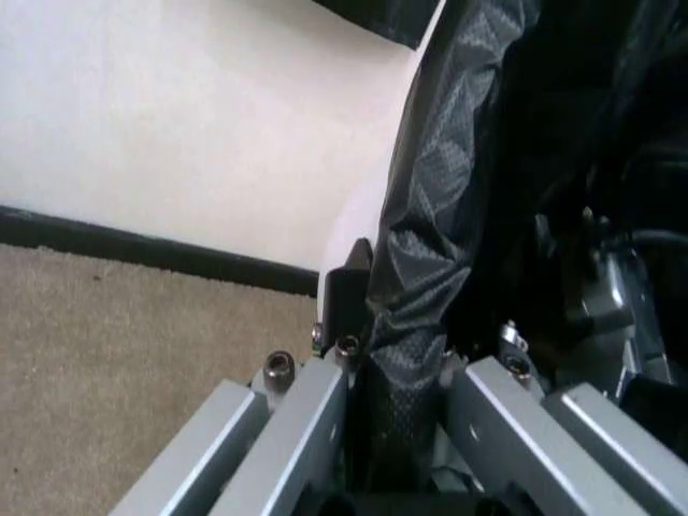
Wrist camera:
[request] Which lies at a shorter distance from the camera: point <224, 91> or point <229, 176>?
[reply] Point <224, 91>
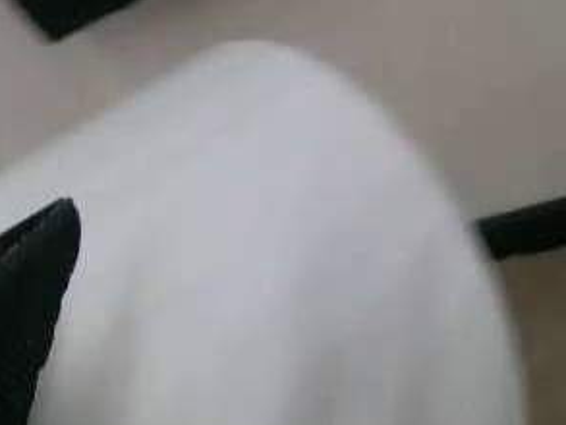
[request] Which lies at a shorter distance from the camera: point <41, 12> or point <4, 95>?
[reply] Point <41, 12>
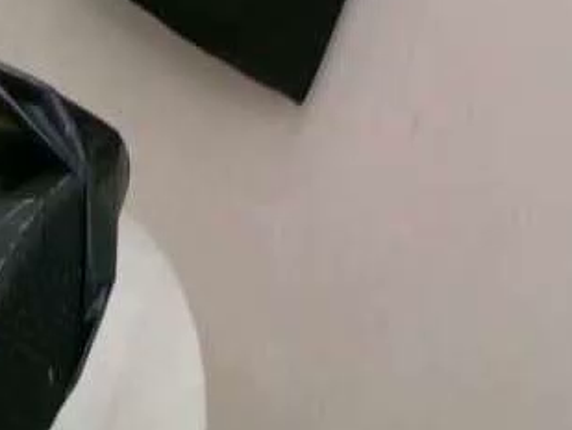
[request] Which lies at a shorter distance from the camera: point <328, 328> or point <550, 113>?
[reply] Point <550, 113>
